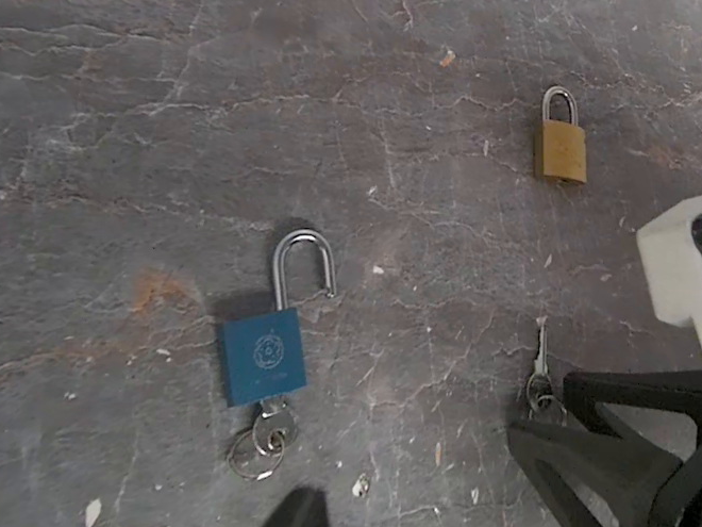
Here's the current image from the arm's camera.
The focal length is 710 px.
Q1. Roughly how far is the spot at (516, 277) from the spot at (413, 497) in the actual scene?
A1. roughly 3.5 inches

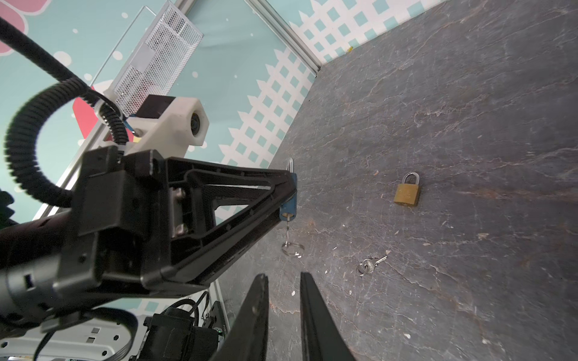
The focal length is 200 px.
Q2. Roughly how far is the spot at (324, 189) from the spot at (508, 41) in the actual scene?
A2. roughly 11.8 inches

